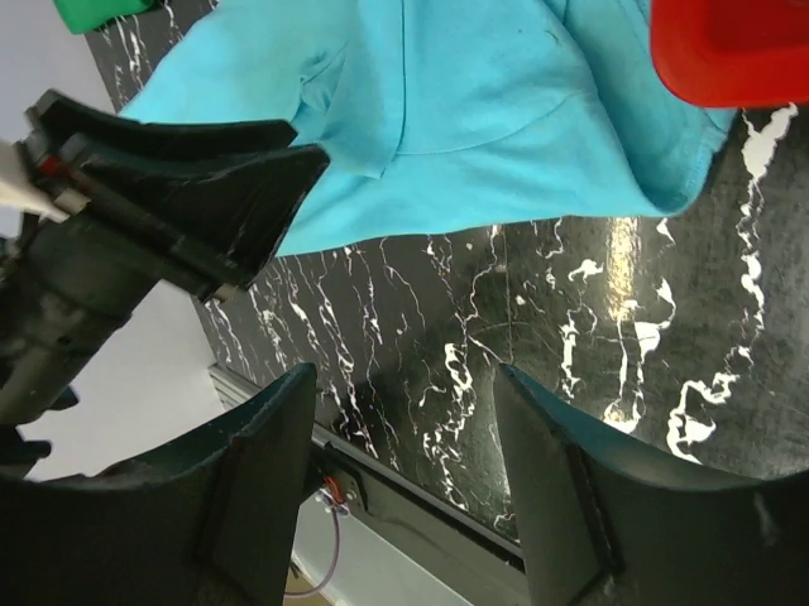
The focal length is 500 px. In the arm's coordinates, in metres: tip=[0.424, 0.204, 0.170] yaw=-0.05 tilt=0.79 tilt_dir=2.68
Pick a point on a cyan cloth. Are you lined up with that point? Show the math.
Cyan cloth: at (462, 114)
Going straight down, the gripper lands at: (624, 215)
Offset right in the picture ≈ -0.094 m
Offset up in the picture ≈ 0.038 m
Picture right, in the arm's axes = (cos(yaw), sin(yaw)) = (cos(-0.05), sin(-0.05)) = (0.999, -0.050)
Picture up, in the arm's axes = (-sin(yaw), cos(yaw)) = (0.050, 0.999)
Move = offset right × picture right + offset up × picture up = -0.094 × (0.999, -0.050) + 0.038 × (0.050, 0.999) = (-0.092, 0.043) m
Goal = tip + move = (0.424, 0.204) + (-0.092, 0.043) = (0.332, 0.247) m
Distance to move = √((-0.092)² + 0.043²) = 0.102 m
Lined up (within 0.02 m)? 0.102 ≥ 0.02, so no
